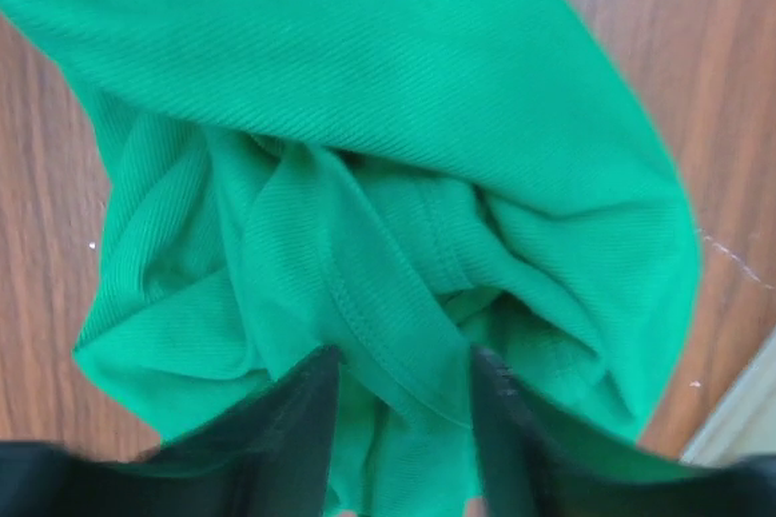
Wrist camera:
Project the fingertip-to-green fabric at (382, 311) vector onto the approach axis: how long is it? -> Approx. 0.9 cm.
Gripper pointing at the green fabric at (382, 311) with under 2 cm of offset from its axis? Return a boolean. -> True
